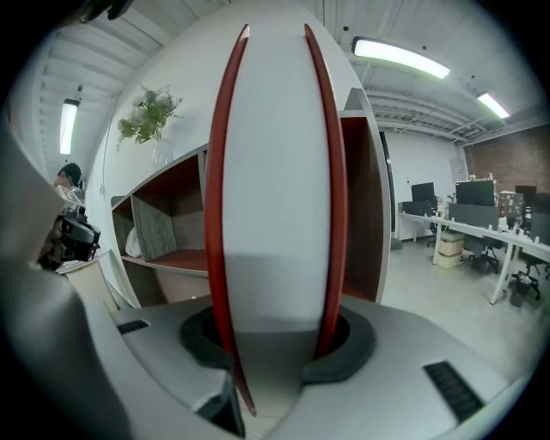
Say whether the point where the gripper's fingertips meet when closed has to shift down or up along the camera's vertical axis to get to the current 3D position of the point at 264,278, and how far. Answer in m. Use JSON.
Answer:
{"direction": "up", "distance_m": 0.028}

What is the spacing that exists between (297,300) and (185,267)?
0.277 m

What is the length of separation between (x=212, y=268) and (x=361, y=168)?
0.224 meters

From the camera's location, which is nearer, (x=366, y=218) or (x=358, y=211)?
(x=366, y=218)

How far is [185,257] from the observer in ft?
0.978

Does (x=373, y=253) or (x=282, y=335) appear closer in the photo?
(x=282, y=335)

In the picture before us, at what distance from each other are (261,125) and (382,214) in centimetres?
16.4

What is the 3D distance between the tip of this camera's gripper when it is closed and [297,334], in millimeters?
54

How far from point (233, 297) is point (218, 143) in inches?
2.74

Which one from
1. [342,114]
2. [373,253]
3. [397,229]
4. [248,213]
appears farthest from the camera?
[397,229]

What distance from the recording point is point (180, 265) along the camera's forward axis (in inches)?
9.59

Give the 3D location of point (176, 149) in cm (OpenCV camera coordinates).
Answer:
(-34.6, -24.9, 34.6)

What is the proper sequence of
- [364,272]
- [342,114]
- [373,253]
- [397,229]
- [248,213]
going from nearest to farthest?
[248,213] < [342,114] < [373,253] < [364,272] < [397,229]

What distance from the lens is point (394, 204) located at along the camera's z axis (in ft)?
7.050

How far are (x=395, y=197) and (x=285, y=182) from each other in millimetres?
3288

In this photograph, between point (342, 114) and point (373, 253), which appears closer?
point (342, 114)

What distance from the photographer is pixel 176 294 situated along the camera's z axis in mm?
466

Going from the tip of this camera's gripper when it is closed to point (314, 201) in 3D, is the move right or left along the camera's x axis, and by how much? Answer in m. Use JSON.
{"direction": "right", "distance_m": 0.022}

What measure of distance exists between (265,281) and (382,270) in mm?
176

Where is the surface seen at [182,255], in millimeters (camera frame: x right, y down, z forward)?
(-272, 99, 319)

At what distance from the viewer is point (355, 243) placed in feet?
0.793

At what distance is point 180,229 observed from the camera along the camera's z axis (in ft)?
1.268

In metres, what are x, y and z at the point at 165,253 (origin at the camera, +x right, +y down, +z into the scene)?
(-0.376, 0.107, 0.351)

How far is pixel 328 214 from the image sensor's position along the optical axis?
53 mm

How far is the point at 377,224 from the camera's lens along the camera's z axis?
0.148 m

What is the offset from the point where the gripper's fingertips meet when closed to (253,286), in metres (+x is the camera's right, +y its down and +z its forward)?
(-0.004, -0.024, -0.053)

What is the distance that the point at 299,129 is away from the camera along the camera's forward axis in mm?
49
